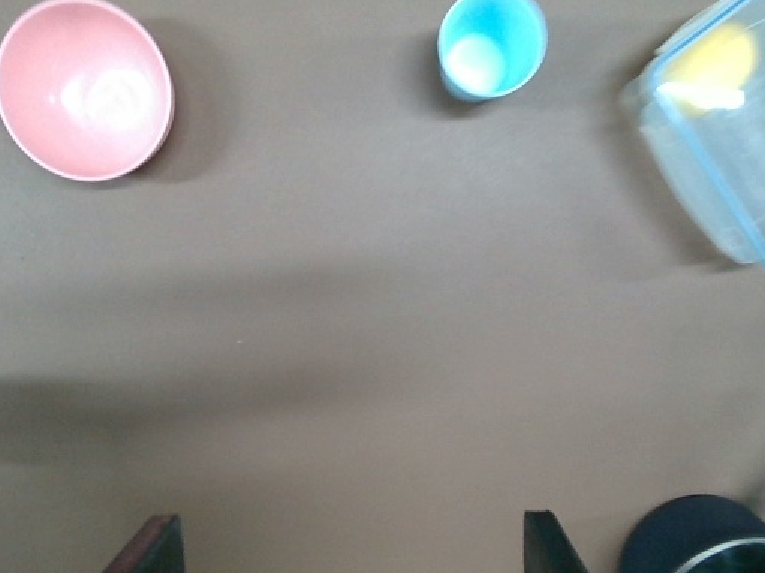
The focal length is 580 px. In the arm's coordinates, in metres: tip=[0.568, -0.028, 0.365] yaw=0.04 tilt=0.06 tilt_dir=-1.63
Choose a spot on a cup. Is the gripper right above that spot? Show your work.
Cup: pixel (491, 36)
Going straight down, the gripper lands at: (380, 305)
Offset right in the picture ≈ 0.096 m
Offset up in the picture ≈ 0.228 m
Picture right, in the arm's axes = (cos(yaw), sin(yaw)) = (cos(0.04), sin(0.04)) = (0.999, 0.040)
Picture up, in the arm's axes = (-sin(yaw), cos(yaw)) = (-0.040, 0.999)
Move = offset right × picture right + offset up × picture up = 0.096 × (0.999, 0.040) + 0.228 × (-0.040, 0.999) = (0.087, 0.232) m
New position = tip + move = (0.568, -0.028) + (0.087, 0.232) = (0.655, 0.204) m
Length of the move = √(0.087² + 0.232²) = 0.248 m
Lined up (within 0.02 m)? 0.248 ≥ 0.02, so no
